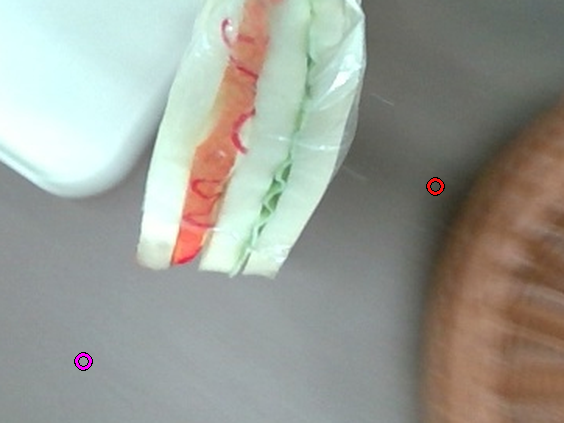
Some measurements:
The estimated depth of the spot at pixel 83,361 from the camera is 30.4 cm.
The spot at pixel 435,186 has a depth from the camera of 31.6 cm.
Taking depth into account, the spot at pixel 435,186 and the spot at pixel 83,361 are 19.9 cm apart.
